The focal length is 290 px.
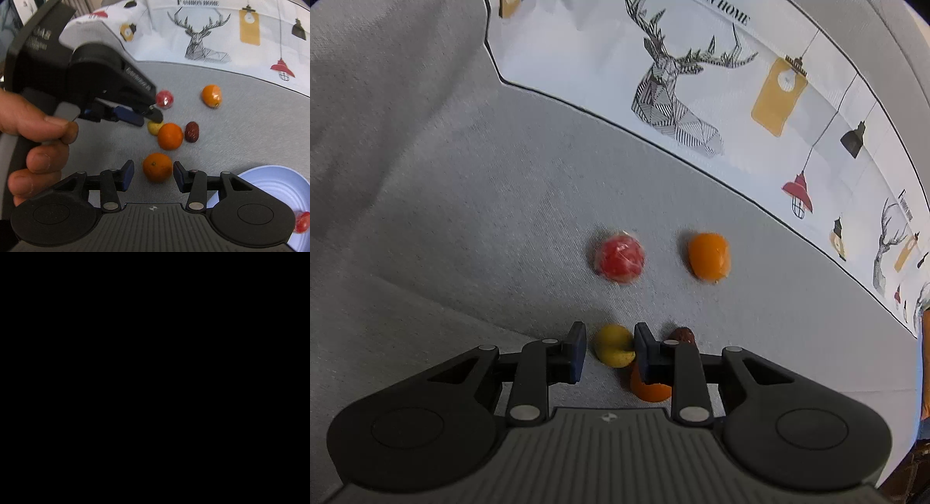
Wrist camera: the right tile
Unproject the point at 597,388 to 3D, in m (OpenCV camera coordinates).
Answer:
(-0.009, 0.082, 0.169)

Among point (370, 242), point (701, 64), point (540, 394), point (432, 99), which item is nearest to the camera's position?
point (540, 394)

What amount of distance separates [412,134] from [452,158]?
1.51 inches

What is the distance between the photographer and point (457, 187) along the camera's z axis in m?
0.174

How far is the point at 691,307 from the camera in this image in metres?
0.224

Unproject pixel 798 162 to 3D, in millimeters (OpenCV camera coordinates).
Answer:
(275, -143, 346)

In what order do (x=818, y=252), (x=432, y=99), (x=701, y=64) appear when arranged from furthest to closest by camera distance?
(x=818, y=252) → (x=701, y=64) → (x=432, y=99)

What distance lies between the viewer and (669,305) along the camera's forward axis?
0.706ft

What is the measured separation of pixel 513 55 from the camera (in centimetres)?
22.1

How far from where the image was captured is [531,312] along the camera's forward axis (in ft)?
0.559

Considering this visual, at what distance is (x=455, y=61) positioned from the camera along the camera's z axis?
15.5 centimetres

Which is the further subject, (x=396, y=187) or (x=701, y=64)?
(x=701, y=64)

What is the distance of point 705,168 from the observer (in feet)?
0.956

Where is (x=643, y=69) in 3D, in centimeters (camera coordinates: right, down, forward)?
(3.7, -22.0, 28.2)

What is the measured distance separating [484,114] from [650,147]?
159 millimetres

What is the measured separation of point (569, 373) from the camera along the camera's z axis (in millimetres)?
101

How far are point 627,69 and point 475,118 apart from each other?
0.185 meters

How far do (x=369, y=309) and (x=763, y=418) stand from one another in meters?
0.193

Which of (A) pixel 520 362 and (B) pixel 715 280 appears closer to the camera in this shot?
(A) pixel 520 362

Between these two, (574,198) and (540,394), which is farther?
(574,198)

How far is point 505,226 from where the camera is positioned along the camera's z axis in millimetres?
181

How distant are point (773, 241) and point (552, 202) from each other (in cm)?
25.6

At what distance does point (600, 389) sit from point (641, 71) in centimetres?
32.3
